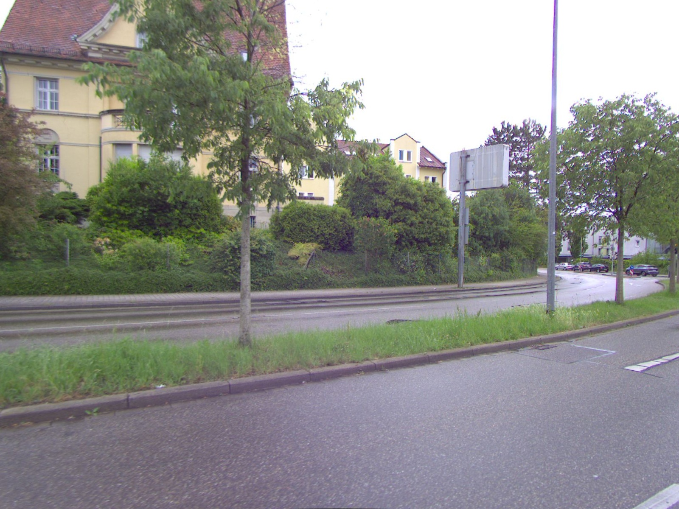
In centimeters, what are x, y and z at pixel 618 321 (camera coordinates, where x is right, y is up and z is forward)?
(680, -157, 1013)

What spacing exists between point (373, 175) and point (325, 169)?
56.4 ft

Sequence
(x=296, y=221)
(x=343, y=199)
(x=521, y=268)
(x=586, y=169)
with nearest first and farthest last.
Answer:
(x=586, y=169)
(x=296, y=221)
(x=343, y=199)
(x=521, y=268)

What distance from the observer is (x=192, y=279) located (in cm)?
1510

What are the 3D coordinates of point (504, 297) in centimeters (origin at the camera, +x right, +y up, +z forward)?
(641, -160, 1616)

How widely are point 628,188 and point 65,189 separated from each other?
21946 millimetres

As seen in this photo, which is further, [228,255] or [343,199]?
[343,199]

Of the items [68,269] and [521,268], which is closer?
[68,269]

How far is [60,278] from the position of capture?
13071 mm

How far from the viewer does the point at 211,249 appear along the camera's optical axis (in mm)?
16109

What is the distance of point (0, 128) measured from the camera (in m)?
12.9

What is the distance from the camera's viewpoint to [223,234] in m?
16.0

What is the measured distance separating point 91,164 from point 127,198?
23.6 feet

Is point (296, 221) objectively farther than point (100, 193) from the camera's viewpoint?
Yes

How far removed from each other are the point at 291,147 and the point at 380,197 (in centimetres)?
1780

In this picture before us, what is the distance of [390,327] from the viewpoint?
719 cm

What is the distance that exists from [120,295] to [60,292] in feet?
6.32

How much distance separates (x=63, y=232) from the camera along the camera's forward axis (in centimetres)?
1413

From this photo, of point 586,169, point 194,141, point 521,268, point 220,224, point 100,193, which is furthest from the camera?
point 521,268

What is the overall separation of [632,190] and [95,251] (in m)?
17.8

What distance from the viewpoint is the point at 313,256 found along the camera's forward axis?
20201mm

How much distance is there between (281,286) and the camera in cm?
1708

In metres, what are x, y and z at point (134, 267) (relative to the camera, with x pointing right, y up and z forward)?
(-7.37, -0.45, 15.11)
